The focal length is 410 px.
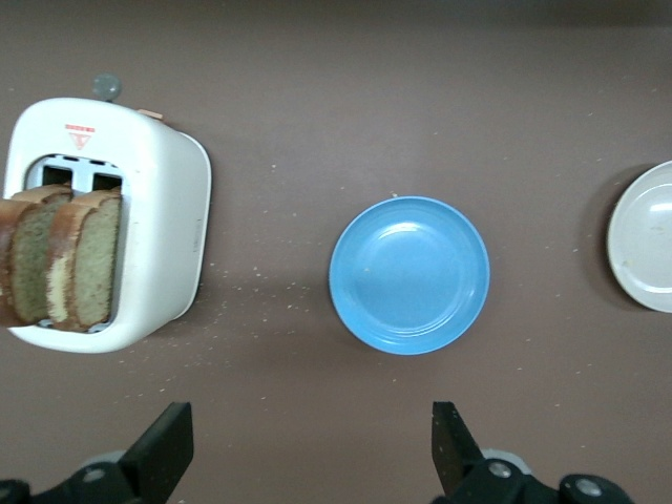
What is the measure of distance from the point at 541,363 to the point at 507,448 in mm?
128

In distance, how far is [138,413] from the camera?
52.9 cm

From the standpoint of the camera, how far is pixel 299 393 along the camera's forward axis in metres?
0.537

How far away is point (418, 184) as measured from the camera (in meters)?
0.517

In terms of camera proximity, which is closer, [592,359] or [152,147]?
[152,147]

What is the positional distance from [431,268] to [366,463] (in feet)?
0.922

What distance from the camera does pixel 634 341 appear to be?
55.3 cm

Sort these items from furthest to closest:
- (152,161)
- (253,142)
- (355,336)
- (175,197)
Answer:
(355,336) → (253,142) → (175,197) → (152,161)

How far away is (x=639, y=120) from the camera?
0.522 meters

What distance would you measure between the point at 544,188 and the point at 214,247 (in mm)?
430

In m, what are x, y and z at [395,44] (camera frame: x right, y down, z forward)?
(0.068, -0.261, 0.497)

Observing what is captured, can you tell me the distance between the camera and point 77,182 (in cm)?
34.4

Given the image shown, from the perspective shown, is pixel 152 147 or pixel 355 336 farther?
pixel 355 336

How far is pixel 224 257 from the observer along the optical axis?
1.685ft

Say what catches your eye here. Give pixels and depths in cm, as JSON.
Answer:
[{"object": "white toaster", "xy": [162, 219], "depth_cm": 36.2}, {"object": "empty beige plate", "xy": [646, 237], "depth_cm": 53.1}, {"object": "blue plate", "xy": [410, 275], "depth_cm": 52.1}]

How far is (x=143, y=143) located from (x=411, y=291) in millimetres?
345

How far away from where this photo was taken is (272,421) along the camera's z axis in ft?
1.770

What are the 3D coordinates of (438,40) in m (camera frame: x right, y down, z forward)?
(0.122, -0.267, 0.499)
